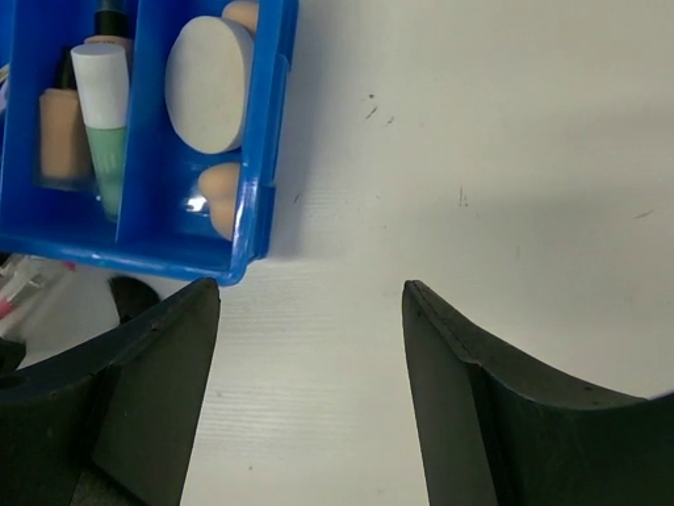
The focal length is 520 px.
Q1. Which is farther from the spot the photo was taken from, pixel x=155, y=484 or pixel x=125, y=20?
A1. pixel x=125, y=20

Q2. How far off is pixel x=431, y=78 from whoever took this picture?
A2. about 0.351 metres

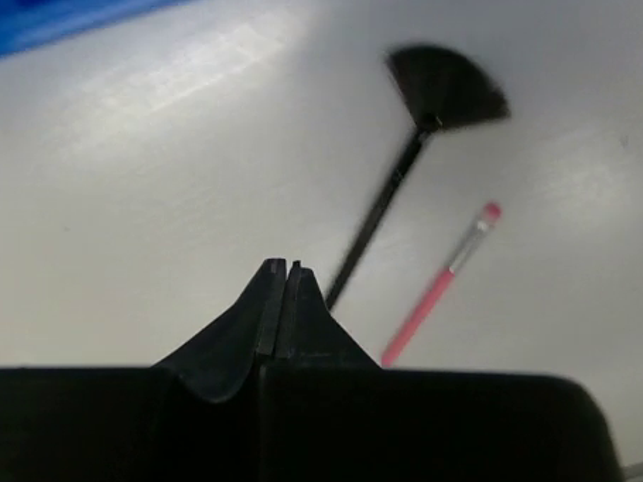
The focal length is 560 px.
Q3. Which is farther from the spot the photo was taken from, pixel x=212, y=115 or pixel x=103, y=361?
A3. pixel x=103, y=361

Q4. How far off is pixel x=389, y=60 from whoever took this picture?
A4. about 0.237 metres

